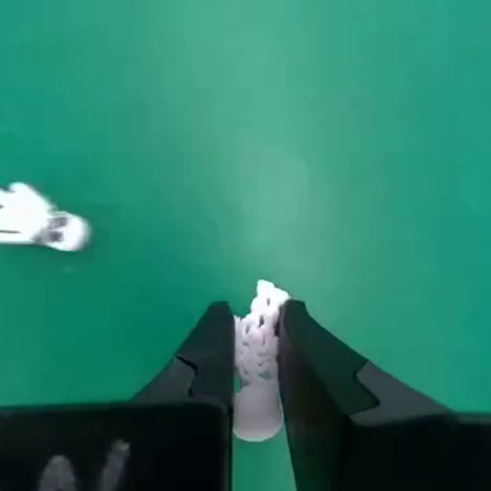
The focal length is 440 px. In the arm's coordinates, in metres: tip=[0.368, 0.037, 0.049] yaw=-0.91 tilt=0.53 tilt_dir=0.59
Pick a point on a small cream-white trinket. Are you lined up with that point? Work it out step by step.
Small cream-white trinket: at (257, 367)
Spot straight below the gripper: (265, 321)
Offset right in the image ≈ -0.003 m
Offset up in the image ≈ -0.010 m
Image right, in the arm's axes = (cos(yaw), sin(yaw)) = (cos(-0.91), sin(-0.91)) = (0.614, -0.790)
Image up, in the arm's axes = (-sin(yaw), cos(yaw)) = (0.790, 0.614)
Move = offset right × image right + offset up × image up = -0.003 × (0.614, -0.790) + (-0.010) × (0.790, 0.614) = (-0.010, -0.004) m
Target = tip + move = (0.368, 0.037) + (-0.010, -0.004) = (0.358, 0.033) m
Length of the move = √((-0.010)² + (-0.004)²) = 0.011 m
Lined up (within 0.02 m)? 0.011 < 0.02, so yes
